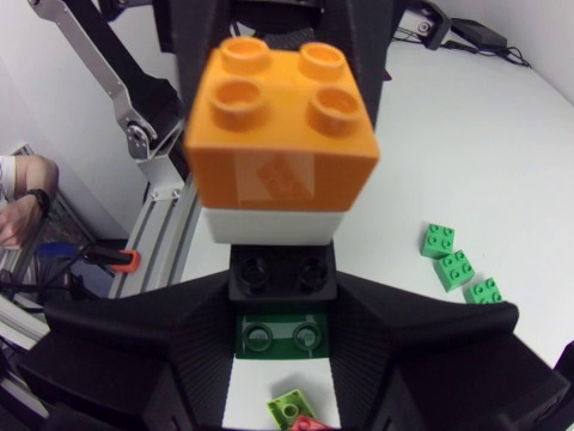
Looking at this photo, what's the depth of the point at (118, 388)? approx. 3.1 cm
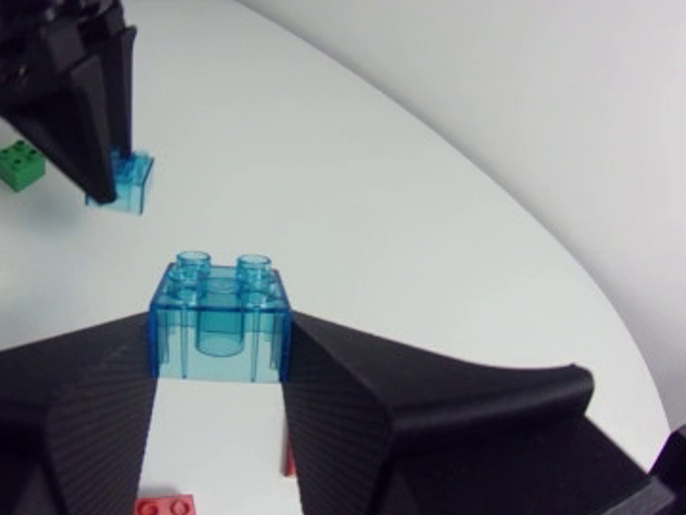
Looking at this photo, what's the depth of the point at (240, 187)? approx. 37.3 cm
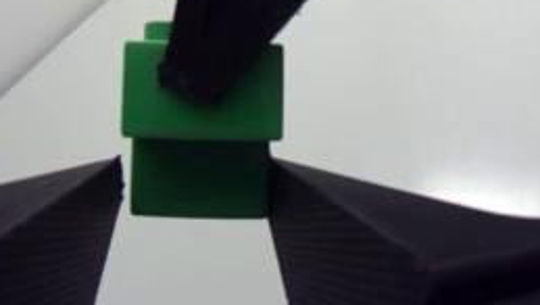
Looking at this photo, what's the depth of the point at (388, 241)? approx. 5.5 cm
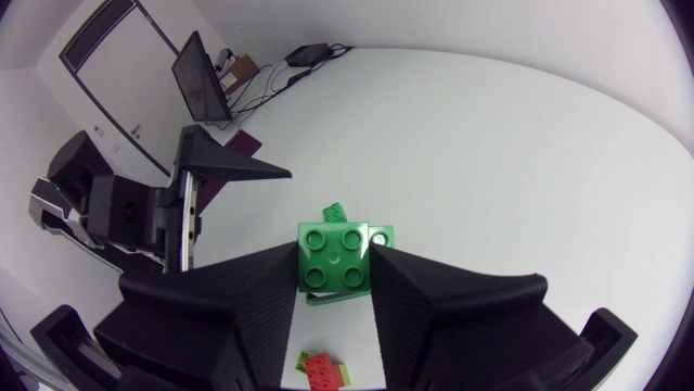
Looking at this photo, what's the depth of the point at (136, 122)? approx. 192.0 cm
